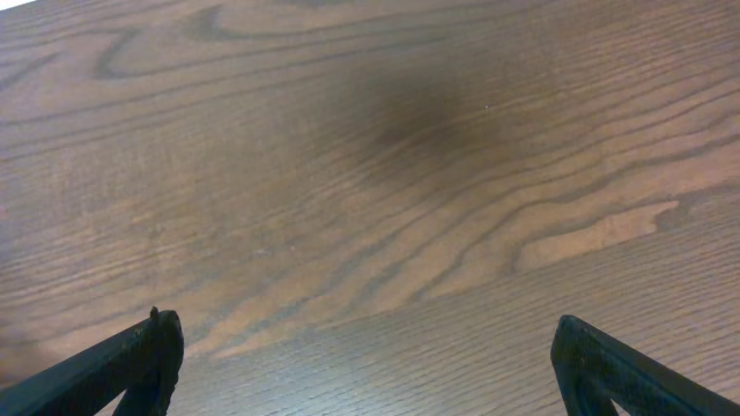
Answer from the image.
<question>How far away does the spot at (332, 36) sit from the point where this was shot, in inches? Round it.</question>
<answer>~12 inches.</answer>
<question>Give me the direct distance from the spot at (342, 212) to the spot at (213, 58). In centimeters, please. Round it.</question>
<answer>~18 centimeters.</answer>
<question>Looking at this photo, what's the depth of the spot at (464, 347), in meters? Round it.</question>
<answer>~0.25 meters.</answer>
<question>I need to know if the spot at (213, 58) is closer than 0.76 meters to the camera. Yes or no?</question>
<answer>Yes.</answer>
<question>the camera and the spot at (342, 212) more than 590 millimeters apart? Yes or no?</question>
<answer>No.</answer>
